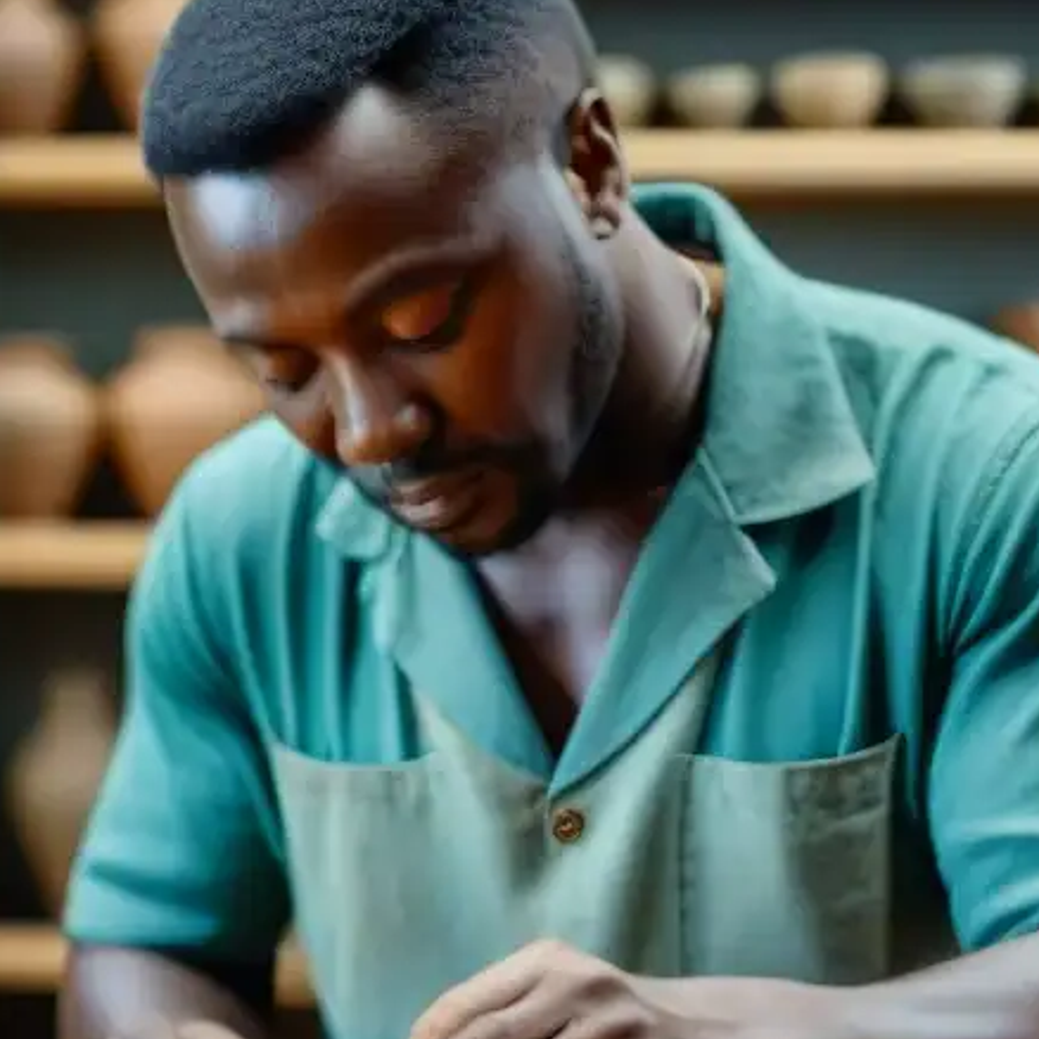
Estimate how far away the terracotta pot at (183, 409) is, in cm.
446.5
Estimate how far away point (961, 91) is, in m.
4.391
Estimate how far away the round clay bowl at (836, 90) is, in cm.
440.6
